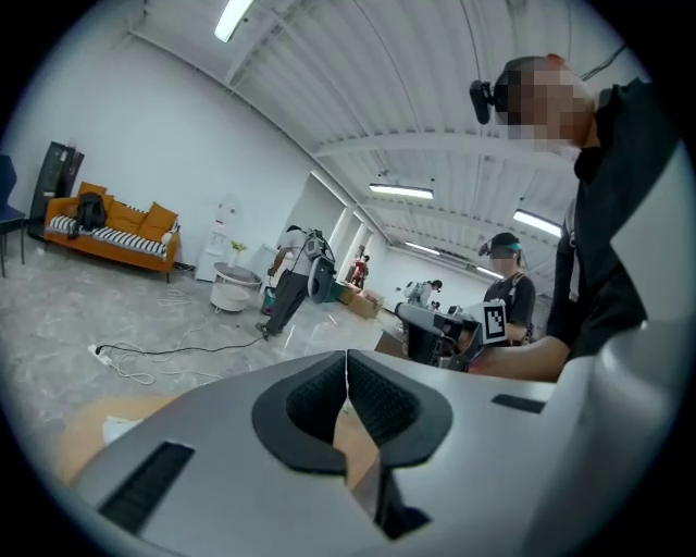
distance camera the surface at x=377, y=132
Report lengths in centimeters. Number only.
183.4
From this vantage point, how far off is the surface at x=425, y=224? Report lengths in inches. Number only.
159.4
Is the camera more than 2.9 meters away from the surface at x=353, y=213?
yes
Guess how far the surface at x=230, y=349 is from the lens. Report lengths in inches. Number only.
43.7
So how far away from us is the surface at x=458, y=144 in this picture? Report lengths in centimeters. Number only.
129.1
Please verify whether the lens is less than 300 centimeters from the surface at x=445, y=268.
no
